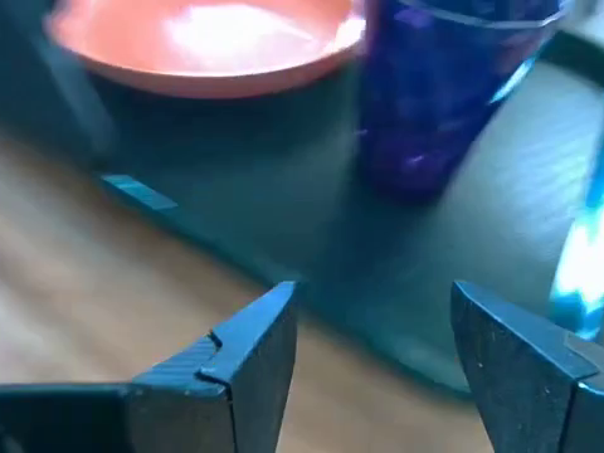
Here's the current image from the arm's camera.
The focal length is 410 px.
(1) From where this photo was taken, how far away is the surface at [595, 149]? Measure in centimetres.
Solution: 27.2 cm
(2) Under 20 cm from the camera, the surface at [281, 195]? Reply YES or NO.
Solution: NO
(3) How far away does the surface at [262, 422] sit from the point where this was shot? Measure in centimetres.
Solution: 7.4 cm
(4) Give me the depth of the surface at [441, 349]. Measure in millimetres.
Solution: 185 mm
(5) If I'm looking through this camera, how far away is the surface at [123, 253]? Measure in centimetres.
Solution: 21.8 cm
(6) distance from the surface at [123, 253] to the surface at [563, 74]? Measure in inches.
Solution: 14.4 in
